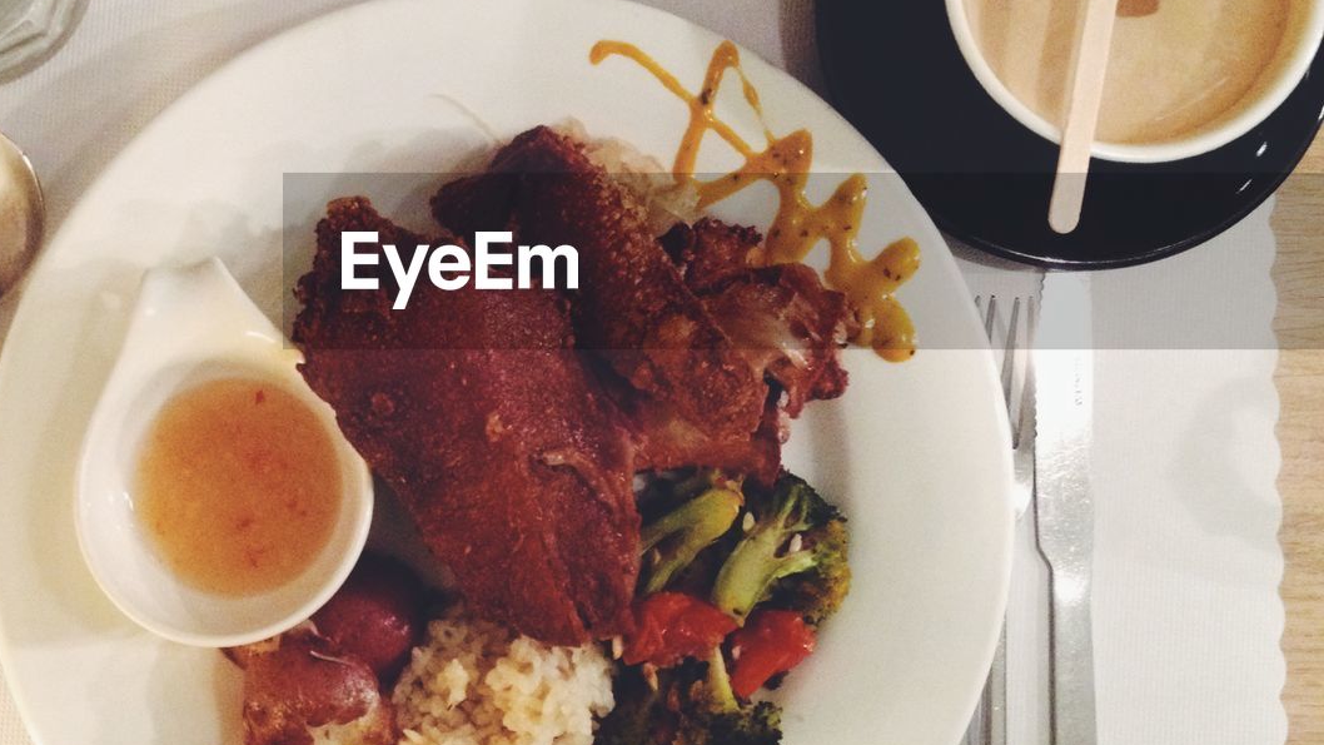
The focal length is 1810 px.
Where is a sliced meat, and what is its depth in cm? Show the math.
Location: (481, 437)
Edges: (320, 222), (625, 626)
Size in pixels = sqrt((625 - 320)^2 + (626 - 222)^2) = 506 px
Real size ≈ 12.9 cm
Depth = focal length * real size / size in pixels = 1810 * 12.9 / 506 = 46.1 cm
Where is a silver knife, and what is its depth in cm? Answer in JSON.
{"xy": [1073, 641], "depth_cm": 49.4}
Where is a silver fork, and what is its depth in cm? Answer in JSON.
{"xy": [994, 679], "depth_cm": 48.9}
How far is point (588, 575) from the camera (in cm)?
46.2
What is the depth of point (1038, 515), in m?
0.494
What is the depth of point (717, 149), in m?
0.484
